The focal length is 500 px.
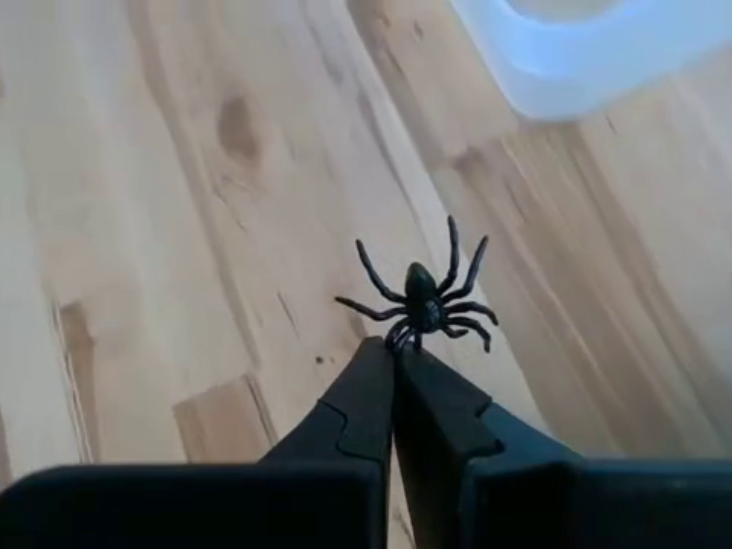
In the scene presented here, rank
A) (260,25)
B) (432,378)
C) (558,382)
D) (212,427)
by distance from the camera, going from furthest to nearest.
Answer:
(260,25) → (212,427) → (558,382) → (432,378)

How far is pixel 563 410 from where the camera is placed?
0.163 meters

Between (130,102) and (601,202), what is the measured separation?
0.212 metres

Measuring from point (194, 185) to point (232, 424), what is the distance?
104 mm

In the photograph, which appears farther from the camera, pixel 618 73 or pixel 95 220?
pixel 95 220

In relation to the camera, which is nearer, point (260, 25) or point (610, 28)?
point (610, 28)

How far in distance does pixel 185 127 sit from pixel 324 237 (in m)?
0.088

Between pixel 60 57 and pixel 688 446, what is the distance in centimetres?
32.2

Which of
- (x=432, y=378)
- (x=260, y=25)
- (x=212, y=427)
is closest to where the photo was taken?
(x=432, y=378)

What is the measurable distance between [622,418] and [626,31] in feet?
0.442

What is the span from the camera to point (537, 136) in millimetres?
181

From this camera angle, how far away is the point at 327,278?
19.2 cm

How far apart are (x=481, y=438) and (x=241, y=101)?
0.638 ft

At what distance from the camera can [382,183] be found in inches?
7.61

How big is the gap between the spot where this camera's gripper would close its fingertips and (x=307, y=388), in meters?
0.086

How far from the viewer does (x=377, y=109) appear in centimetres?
19.9

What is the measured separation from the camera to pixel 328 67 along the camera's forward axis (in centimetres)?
20.9

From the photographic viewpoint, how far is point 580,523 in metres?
0.036

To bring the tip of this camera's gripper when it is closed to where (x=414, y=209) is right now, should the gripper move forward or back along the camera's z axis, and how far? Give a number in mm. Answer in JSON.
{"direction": "forward", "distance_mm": 79}

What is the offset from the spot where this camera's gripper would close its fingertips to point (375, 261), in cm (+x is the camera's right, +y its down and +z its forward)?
(-0.3, -2.3, 7.9)

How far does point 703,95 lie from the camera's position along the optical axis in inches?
6.65

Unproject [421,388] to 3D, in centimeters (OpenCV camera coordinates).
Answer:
(0.9, 1.8, 8.0)

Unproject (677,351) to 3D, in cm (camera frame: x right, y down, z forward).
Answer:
(9.8, 2.4, 15.8)

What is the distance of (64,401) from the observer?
0.213m

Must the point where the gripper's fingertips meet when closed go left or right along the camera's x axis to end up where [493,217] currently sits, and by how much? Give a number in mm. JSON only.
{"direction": "right", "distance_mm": 39}

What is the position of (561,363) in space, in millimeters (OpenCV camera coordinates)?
(65, 30, 166)
